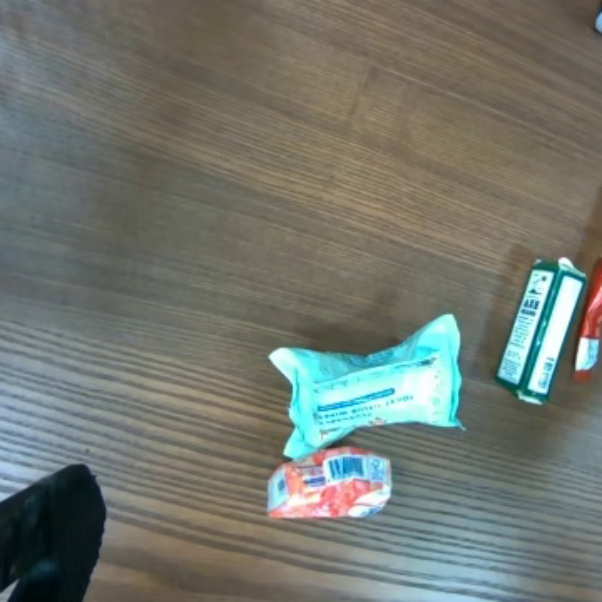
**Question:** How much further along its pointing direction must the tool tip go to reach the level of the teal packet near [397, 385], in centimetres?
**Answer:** Around 20.9 centimetres to go.

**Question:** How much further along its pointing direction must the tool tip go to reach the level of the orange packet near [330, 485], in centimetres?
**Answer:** Around 17.5 centimetres to go.

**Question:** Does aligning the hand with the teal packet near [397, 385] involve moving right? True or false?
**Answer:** true

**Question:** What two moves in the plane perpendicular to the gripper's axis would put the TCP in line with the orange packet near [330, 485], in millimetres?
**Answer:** The gripper should go 27 millimetres left and 172 millimetres down.

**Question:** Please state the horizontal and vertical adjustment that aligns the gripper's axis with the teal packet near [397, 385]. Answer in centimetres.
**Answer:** The in-plane displacement from the gripper axis to the teal packet near [397, 385] amounts to 1.4 centimetres right and 12.2 centimetres down.

